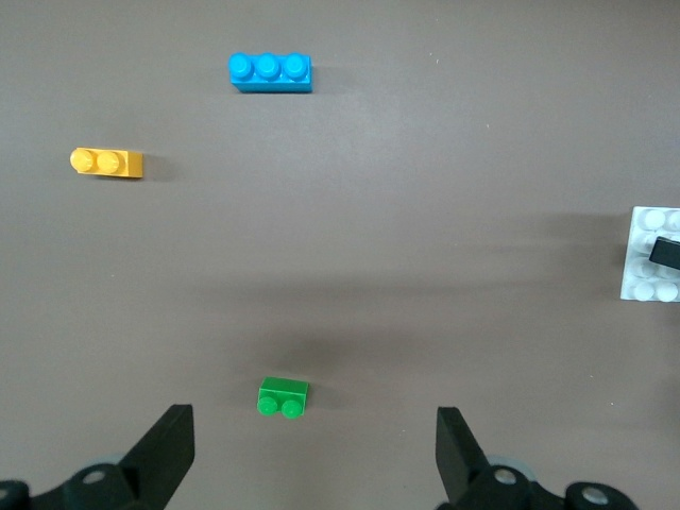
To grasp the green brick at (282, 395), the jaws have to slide left.
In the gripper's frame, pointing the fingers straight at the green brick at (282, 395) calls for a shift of 7.1 centimeters to the left and 14.9 centimeters down.
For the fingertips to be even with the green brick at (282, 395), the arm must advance 36.4 centimeters.
